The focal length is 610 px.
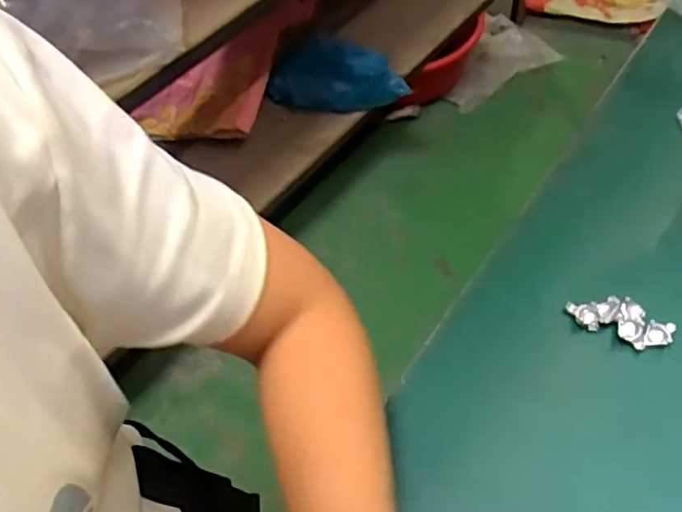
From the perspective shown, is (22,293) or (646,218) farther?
(646,218)

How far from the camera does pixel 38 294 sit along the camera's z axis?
229 millimetres

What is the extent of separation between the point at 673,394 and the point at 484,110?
1.23 meters

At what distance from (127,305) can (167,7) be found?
67.8 cm

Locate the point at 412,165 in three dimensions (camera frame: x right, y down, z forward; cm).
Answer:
(17.3, -21.9, 147.8)

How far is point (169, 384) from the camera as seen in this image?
120.0cm

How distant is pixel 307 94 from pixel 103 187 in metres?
1.08

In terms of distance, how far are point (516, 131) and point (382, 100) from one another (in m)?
0.47

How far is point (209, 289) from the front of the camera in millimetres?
290

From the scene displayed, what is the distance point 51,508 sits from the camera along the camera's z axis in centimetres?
23.8

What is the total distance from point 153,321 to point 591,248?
1.058 feet

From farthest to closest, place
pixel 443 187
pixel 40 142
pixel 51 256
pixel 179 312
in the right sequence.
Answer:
pixel 443 187, pixel 179 312, pixel 51 256, pixel 40 142

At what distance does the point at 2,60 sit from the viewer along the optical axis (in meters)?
0.22

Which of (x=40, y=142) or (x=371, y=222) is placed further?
(x=371, y=222)

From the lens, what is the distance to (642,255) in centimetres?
45.2

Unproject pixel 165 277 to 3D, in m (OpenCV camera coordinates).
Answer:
(-0.080, 0.010, 0.280)

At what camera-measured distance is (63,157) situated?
0.23m

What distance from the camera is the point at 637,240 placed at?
459 mm

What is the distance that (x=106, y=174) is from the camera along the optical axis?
0.832ft

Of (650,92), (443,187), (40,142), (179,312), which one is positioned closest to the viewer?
(40,142)

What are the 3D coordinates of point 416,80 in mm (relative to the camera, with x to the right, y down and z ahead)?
(161, -374, 1302)

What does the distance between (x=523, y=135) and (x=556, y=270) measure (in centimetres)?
115.4

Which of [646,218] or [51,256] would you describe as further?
[646,218]
